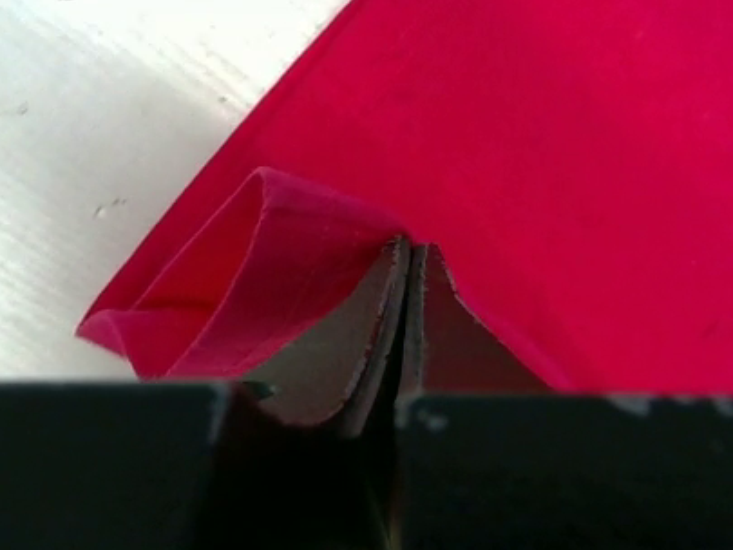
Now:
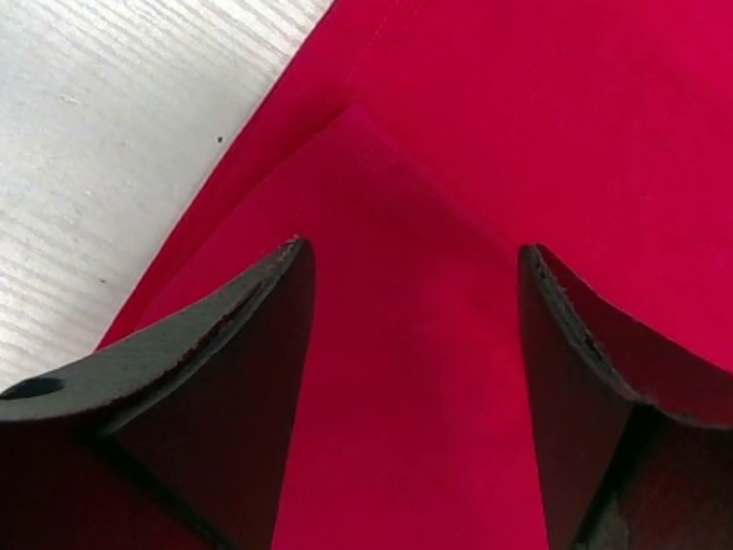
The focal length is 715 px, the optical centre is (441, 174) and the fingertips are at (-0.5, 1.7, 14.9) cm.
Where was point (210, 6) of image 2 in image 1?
out of view
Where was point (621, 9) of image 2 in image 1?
out of view
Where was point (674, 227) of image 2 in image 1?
[725, 150]
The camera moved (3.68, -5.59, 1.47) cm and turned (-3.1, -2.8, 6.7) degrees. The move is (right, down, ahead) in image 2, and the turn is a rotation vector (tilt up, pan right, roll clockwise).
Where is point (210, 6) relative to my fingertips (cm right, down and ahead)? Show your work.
Same point in image 1: out of view, so can't triangulate
Estimated depth: about 19.2 cm
Right of the camera = (x - centre x) * depth / focal length = (210 - 441) * 19.2 / 715 = -6.2 cm
Down from the camera = (y - centre y) * depth / focal length = (6 - 174) * 19.2 / 715 = -4.5 cm
Offset = (right, down, depth) - fingertips = (-6.2, -4.5, 19.2) - (-0.5, 1.7, 14.9) = (-5.7, -6.2, 4.3) cm
Would closing now pinch that exact spot? no
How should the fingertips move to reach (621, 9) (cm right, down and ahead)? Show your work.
Same point in image 1: out of view, so can't triangulate
Estimated depth: about 23.1 cm
Right of the camera = (x - centre x) * depth / focal length = (621 - 441) * 23.1 / 715 = 5.8 cm
Down from the camera = (y - centre y) * depth / focal length = (9 - 174) * 23.1 / 715 = -5.3 cm
Offset = (right, down, depth) - fingertips = (5.8, -5.3, 23.1) - (-0.5, 1.7, 14.9) = (6.3, -7.0, 8.2) cm
Would closing now pinch that exact spot? no
